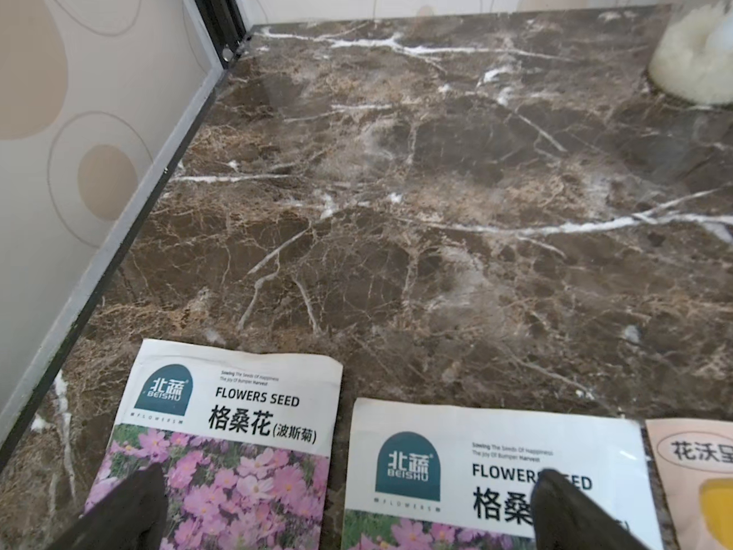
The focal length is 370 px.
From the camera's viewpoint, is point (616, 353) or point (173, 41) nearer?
point (616, 353)

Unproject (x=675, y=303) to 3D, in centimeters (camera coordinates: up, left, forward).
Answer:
(-1.2, -14.5, 18.6)

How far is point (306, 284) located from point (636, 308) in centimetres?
16.5

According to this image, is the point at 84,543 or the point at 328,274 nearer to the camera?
the point at 84,543

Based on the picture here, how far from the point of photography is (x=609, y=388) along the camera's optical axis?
170mm

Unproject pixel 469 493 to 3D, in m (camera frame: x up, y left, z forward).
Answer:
(-0.080, -0.040, 0.149)

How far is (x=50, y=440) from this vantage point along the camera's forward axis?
0.597ft

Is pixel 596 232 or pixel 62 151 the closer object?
pixel 596 232

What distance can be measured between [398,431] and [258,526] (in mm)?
67

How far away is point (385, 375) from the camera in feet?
0.598

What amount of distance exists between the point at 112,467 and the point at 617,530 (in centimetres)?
18.8

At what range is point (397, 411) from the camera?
167 mm

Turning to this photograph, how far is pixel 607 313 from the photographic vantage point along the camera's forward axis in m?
0.187

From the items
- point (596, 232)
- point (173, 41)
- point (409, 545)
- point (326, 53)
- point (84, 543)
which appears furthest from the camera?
point (173, 41)

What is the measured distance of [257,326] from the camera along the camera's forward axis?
203 millimetres

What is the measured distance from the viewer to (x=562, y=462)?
151mm

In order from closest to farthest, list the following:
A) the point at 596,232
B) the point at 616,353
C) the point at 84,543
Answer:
the point at 84,543
the point at 616,353
the point at 596,232

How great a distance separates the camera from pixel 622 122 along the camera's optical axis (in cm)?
24.7

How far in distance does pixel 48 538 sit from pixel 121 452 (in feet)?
0.157

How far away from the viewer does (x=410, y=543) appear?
0.142m

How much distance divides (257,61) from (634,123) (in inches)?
11.70

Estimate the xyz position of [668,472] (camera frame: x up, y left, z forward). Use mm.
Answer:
(-71, -116, 151)

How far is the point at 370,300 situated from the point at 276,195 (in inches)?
3.98
